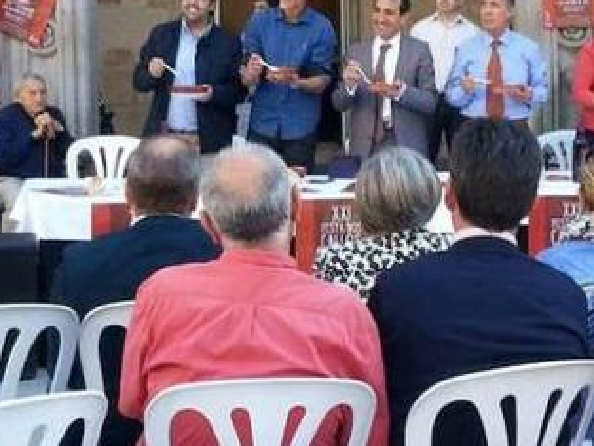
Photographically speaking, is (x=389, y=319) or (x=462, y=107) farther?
(x=462, y=107)

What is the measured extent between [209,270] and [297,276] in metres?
0.17

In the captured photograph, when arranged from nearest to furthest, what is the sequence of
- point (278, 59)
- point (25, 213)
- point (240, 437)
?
point (240, 437)
point (25, 213)
point (278, 59)

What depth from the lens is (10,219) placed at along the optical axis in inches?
286

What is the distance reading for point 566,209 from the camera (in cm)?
645

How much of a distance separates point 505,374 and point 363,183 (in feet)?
2.76

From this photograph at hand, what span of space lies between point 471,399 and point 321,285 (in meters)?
0.39

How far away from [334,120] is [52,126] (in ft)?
15.8

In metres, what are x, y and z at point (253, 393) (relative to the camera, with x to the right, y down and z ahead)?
(-0.08, 0.30, 3.20)

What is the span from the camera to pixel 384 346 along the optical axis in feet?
11.6

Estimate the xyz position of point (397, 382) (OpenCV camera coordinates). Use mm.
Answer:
(200, 316, 3533)

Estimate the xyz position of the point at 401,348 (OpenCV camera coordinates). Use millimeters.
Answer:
(206, 247, 3516)

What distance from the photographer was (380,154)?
13.2 feet

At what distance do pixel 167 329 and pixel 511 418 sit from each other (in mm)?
684

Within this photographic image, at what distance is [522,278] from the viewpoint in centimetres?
352

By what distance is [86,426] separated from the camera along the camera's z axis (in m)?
3.28

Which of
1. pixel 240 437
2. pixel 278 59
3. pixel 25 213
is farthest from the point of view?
pixel 278 59

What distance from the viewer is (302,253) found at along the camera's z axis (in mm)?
6442

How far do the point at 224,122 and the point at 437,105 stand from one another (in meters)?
1.00

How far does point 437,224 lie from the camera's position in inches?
252

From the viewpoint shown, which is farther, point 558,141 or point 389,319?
point 558,141

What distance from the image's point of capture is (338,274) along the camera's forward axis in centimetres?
395

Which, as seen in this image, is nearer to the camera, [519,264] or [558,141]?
[519,264]
